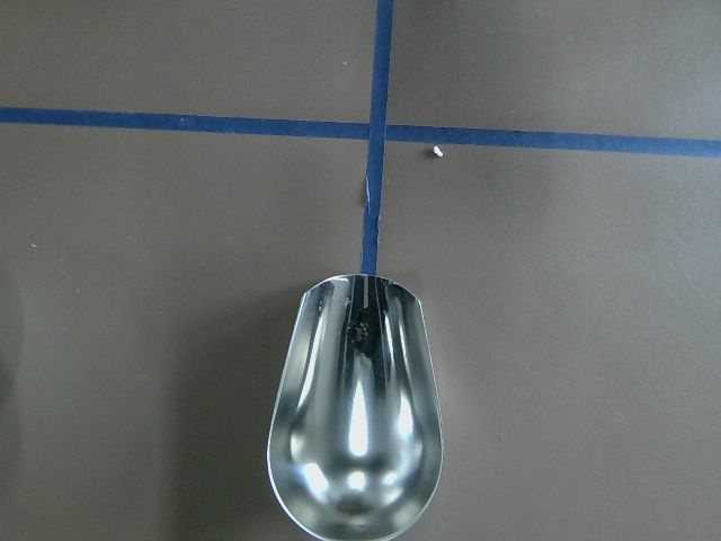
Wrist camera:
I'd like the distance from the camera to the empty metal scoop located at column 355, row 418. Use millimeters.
Estimated at 304 mm.
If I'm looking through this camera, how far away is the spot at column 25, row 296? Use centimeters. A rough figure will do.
33 cm.
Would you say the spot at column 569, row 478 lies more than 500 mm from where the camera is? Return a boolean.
false
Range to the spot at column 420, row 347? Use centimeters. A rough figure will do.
Roughly 31 cm from the viewpoint.
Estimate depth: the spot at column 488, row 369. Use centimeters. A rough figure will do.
Close to 32 cm.
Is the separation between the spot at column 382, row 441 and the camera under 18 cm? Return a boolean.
false
